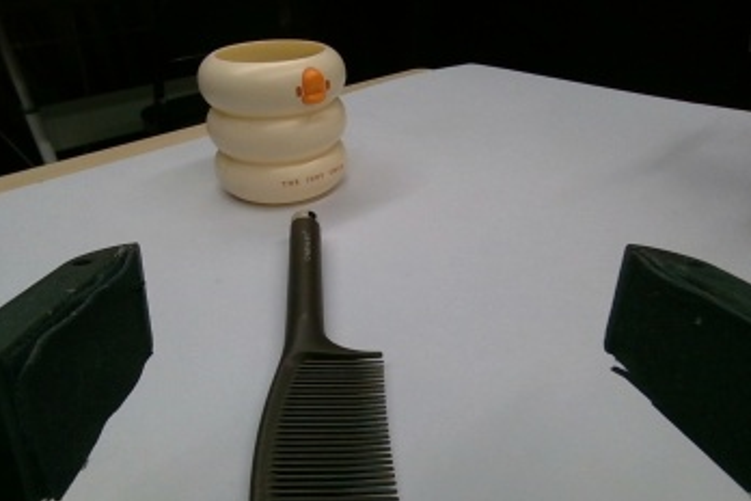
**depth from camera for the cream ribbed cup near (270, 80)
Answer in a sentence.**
It's roughly 29.1 centimetres from the lens.

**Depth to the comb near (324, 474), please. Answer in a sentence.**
Its depth is about 16.8 centimetres.

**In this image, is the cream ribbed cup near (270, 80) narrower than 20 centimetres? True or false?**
true

